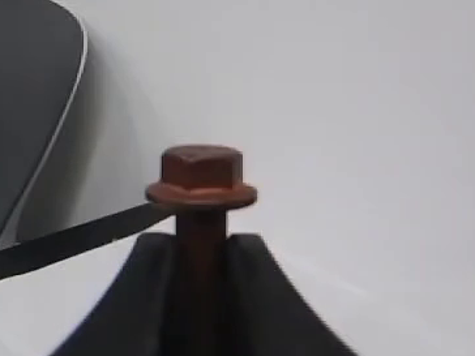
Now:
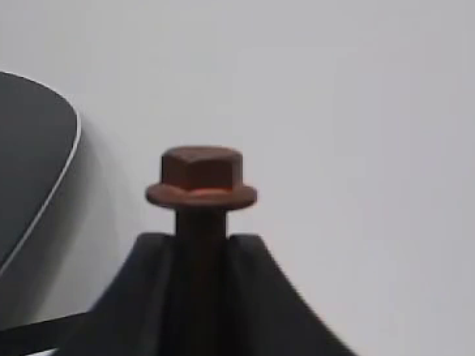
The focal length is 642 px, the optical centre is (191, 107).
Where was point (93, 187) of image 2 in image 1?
[108, 94]
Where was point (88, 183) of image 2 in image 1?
[102, 91]
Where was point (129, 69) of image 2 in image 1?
out of view
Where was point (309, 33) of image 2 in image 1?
out of view
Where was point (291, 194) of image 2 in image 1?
[305, 84]
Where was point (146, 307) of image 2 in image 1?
on the gripper
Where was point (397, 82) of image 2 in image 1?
out of view
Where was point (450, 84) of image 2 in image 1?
out of view
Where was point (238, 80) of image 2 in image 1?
out of view
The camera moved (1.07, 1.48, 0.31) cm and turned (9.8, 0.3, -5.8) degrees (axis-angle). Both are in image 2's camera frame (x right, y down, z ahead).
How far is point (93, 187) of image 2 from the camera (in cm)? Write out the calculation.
Match in image 1: (108, 94)
Lens distortion: small
Without the rotation = (108, 94) rotated by (-9.8, -0.3, 5.8) degrees = (100, 196)
Shift in y = 196 - 187 = 9 px, too small to triangulate
Depth: about 101.6 cm
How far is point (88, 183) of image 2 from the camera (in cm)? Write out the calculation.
Match in image 1: (102, 91)
Lens distortion: small
Without the rotation = (102, 91) rotated by (-9.8, -0.3, 5.8) degrees = (94, 192)
Shift in y = 192 - 183 = 9 px, too small to triangulate
Depth: about 102.4 cm
